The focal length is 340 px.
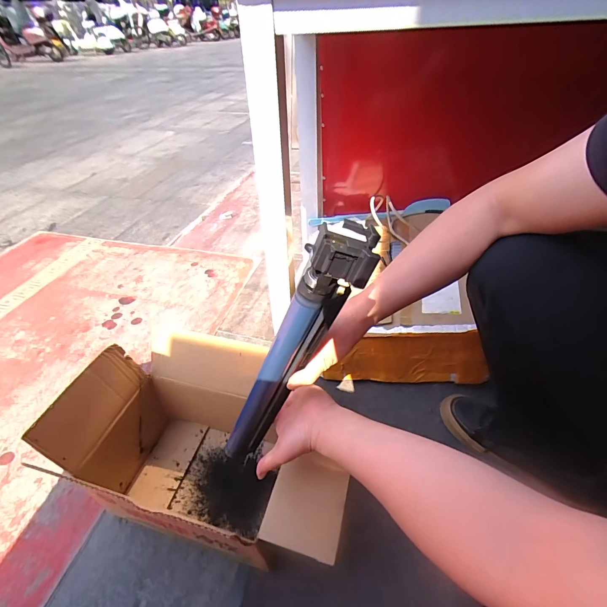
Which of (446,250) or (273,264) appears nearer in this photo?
(446,250)

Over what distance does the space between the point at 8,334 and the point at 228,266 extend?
25.88 inches

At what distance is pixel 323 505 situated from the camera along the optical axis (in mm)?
463

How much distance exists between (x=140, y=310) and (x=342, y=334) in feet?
2.632

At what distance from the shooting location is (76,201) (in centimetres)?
161.3

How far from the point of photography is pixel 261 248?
124.8 cm

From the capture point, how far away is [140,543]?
0.580 meters

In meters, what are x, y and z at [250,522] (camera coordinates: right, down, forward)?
(-0.091, 0.375, 0.574)

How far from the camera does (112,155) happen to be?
2000 millimetres

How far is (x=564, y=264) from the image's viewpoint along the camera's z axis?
351mm

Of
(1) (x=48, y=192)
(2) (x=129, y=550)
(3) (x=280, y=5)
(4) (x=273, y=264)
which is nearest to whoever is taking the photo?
(3) (x=280, y=5)

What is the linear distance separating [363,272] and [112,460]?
0.599 meters

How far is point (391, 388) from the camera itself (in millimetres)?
757

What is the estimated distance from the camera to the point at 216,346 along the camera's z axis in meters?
0.603

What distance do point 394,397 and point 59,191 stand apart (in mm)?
1924

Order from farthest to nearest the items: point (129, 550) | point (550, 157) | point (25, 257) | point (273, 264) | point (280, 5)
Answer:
point (25, 257) > point (273, 264) > point (129, 550) > point (280, 5) > point (550, 157)

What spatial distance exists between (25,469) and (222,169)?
1.629 metres

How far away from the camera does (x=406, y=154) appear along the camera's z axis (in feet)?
4.147

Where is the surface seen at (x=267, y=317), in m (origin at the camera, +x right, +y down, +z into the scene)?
(-0.107, 0.040, 0.986)

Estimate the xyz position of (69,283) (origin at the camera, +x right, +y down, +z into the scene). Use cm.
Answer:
(-78.6, -6.7, 112.6)

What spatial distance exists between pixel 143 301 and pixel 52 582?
27.08 inches

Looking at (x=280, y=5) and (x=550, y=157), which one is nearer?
(x=550, y=157)

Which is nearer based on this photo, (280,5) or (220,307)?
(280,5)
